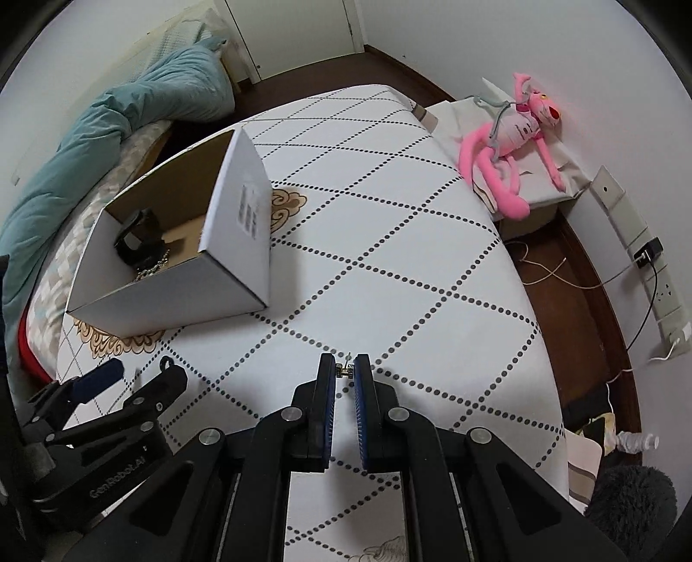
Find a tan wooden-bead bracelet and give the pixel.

I can't tell, because I don't see any tan wooden-bead bracelet.

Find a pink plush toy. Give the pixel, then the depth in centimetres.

<510, 129>, 45.6 cm

